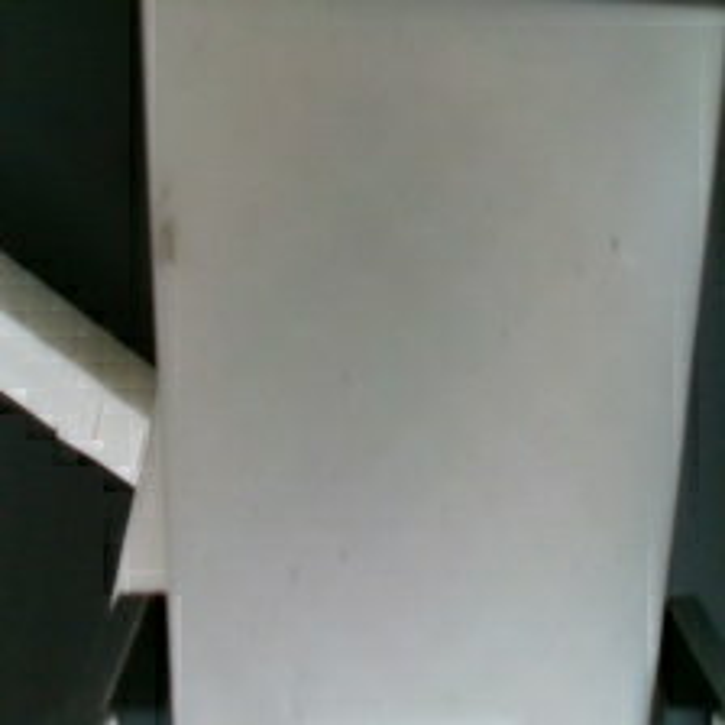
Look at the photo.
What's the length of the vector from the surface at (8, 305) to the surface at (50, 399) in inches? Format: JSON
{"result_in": 1.1}
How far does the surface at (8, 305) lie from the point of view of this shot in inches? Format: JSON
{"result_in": 8.6}
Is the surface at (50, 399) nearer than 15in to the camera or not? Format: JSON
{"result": true}
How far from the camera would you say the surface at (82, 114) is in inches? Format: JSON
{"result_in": 9.0}
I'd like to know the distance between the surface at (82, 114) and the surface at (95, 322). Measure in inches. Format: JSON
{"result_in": 2.1}
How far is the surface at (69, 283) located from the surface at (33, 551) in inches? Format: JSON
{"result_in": 3.3}
